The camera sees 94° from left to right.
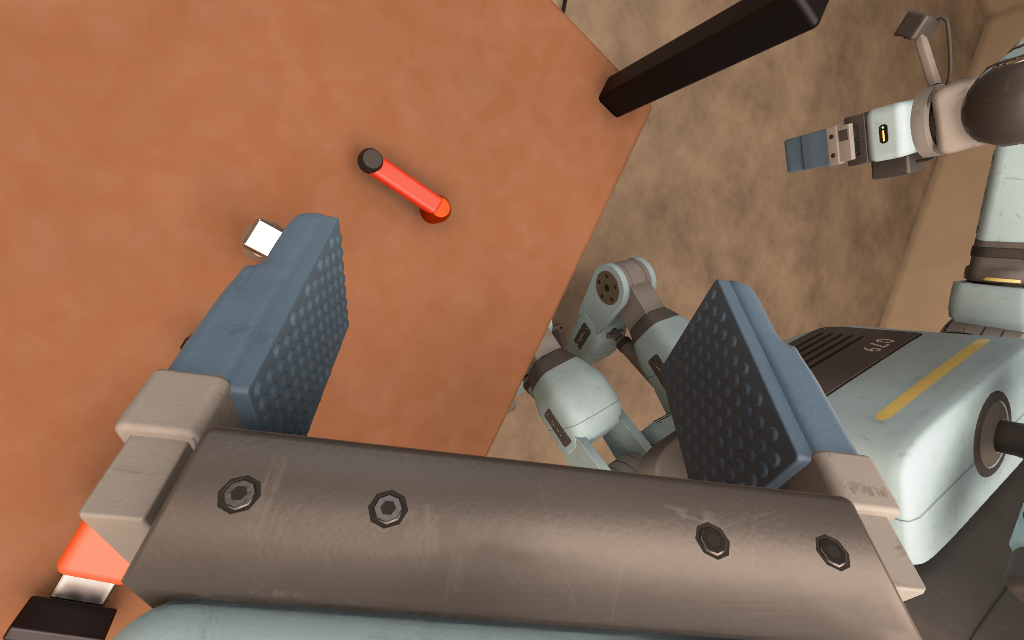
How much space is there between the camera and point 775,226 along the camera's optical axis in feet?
7.51

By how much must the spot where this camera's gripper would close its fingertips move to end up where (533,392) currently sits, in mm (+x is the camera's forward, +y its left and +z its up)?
(963, -47, -171)

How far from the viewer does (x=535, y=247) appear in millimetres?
726

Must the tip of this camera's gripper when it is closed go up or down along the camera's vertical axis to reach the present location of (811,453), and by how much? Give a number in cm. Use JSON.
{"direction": "down", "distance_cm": 2.9}

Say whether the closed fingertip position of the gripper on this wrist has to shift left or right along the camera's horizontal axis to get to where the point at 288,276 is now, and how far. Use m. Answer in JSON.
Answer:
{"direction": "left", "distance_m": 0.047}

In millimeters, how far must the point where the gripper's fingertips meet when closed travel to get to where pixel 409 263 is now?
529

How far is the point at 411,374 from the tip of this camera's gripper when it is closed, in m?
0.54

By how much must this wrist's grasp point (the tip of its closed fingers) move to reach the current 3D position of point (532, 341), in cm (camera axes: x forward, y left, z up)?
(60.5, -2.9, -3.8)

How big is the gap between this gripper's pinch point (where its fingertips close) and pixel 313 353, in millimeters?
55

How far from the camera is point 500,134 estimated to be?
0.69 meters

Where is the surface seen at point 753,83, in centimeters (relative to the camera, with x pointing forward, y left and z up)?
(214.3, -108.6, 106.4)

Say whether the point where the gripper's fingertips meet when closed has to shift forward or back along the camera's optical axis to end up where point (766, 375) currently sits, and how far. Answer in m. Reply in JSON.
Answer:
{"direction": "back", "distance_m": 0.031}

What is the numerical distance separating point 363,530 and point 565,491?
2.7 cm

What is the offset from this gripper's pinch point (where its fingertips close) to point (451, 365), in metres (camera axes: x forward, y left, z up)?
(0.544, 0.088, -0.069)

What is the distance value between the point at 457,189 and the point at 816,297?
247.6cm

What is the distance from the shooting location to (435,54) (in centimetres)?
63.3

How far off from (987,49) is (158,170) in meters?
4.59

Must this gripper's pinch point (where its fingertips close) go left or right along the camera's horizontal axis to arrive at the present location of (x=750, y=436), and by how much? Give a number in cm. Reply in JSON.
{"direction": "right", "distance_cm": 4.7}

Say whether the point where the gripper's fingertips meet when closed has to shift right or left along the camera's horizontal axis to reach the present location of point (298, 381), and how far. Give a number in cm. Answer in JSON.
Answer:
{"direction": "left", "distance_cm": 4.7}

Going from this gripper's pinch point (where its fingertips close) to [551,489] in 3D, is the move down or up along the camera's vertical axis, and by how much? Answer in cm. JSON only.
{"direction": "down", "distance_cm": 2.8}
